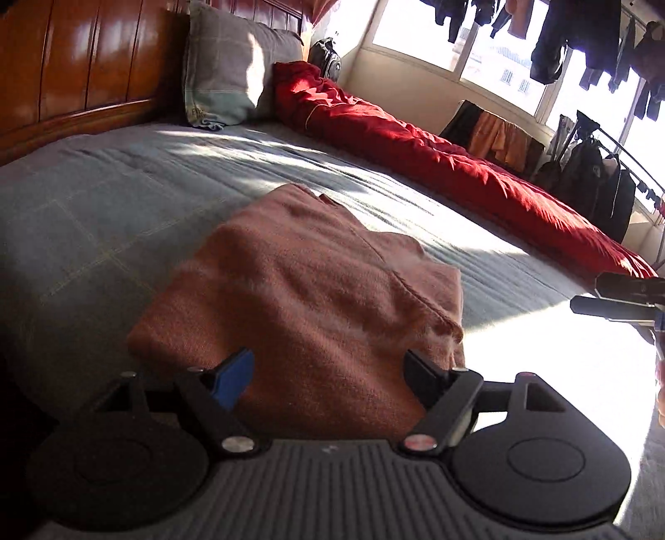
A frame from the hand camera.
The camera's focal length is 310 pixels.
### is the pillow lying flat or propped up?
it's propped up against the headboard.

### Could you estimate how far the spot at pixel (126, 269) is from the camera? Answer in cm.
23.4

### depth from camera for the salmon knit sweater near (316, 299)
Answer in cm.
21.0

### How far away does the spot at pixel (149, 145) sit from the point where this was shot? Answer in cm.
47.7

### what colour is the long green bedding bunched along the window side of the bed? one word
red

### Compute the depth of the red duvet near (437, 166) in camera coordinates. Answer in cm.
79.2

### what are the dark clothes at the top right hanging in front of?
the windows

